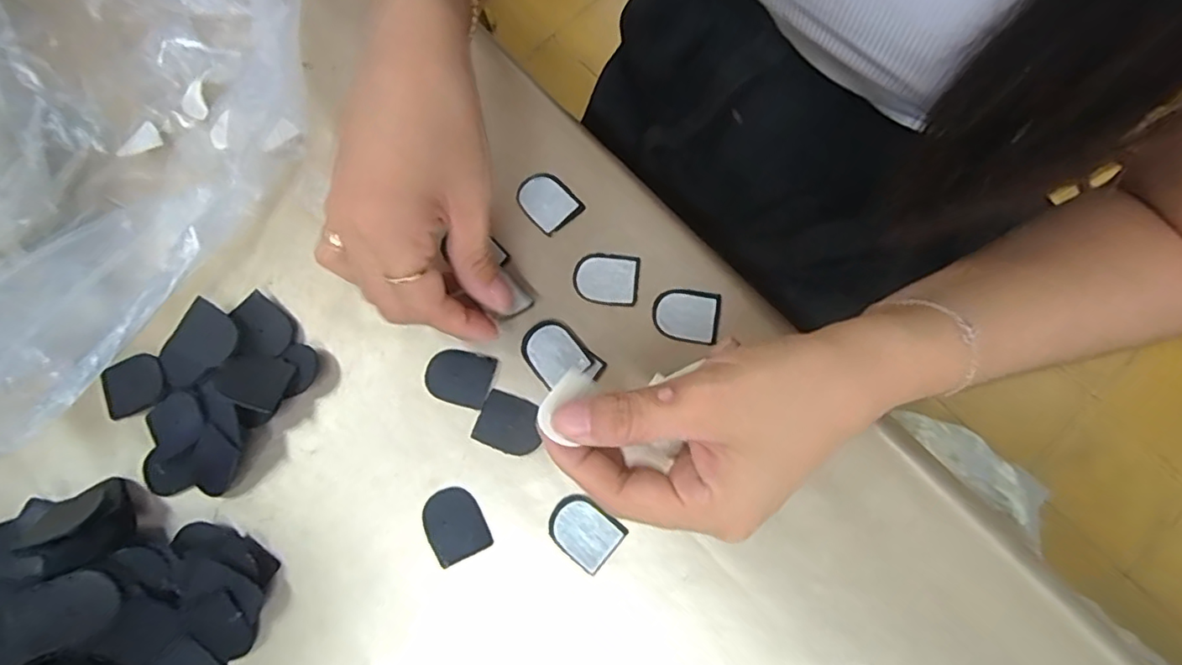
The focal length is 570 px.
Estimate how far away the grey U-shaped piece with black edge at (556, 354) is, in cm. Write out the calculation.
Edges: (547, 320), (581, 371)
Actual span ≈ 3.2 cm
Apparent span = √((581 - 547)² + (371 - 320)²) = 61 px
Distance = focal length · actual span / apparent span = 570 · 3.2 / 61 = 29.9 cm
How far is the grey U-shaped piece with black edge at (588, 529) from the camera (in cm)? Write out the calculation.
Edges: (554, 507), (612, 554)
Actual span ≈ 3.6 cm
Apparent span = √((612 - 554)² + (554 - 507)²) = 75 px
Distance = focal length · actual span / apparent span = 570 · 3.6 / 75 = 27.4 cm
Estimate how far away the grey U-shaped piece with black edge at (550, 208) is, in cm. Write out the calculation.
Edges: (526, 177), (568, 223)
Actual span ≈ 3.4 cm
Apparent span = √((568 - 526)² + (223 - 177)²) = 62 px
Distance = focal length · actual span / apparent span = 570 · 3.4 / 62 = 31.3 cm
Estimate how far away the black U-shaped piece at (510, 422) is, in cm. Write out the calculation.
Edges: (477, 418), (541, 442)
Actual span ≈ 3.4 cm
Apparent span = √((541 - 477)² + (442 - 418)²) = 68 px
Distance = focal length · actual span / apparent span = 570 · 3.4 / 68 = 28.5 cm
